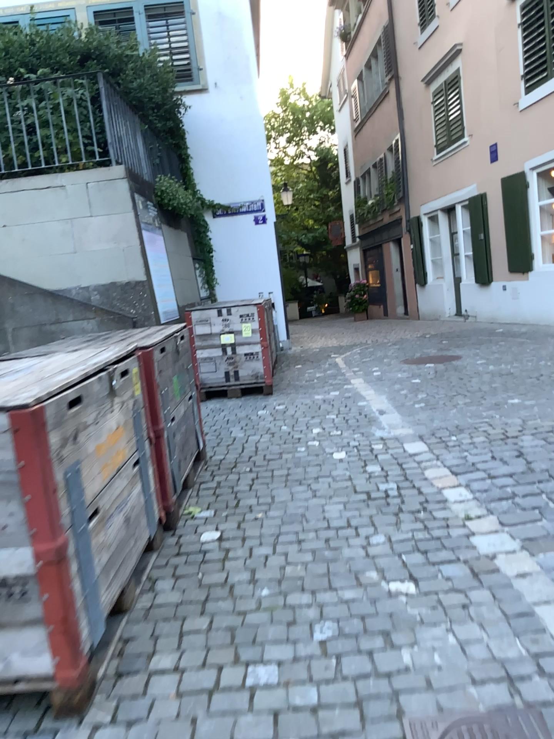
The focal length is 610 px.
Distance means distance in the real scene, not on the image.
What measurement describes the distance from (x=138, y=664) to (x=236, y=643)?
0.33 m

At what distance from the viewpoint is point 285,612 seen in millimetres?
2250

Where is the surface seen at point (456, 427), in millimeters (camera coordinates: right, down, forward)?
(1280, 468, 4340)

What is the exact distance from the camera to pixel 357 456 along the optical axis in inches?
156

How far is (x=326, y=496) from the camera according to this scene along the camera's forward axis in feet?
11.0

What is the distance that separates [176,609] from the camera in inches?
91.8

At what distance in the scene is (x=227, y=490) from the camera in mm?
3584

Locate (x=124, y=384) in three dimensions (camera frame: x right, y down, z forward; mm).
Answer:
(-619, 92, 2492)

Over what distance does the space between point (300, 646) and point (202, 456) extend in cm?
229

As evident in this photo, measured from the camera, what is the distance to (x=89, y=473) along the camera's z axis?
2043 millimetres

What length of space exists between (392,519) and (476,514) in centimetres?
39

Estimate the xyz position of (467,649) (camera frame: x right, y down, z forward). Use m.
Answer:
(0.60, 0.91, 1.92)

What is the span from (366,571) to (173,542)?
974 mm

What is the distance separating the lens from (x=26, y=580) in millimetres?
1727

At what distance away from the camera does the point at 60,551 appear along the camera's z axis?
173 centimetres

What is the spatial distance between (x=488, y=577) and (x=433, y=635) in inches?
17.2

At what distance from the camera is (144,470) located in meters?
2.79

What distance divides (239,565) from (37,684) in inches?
40.1
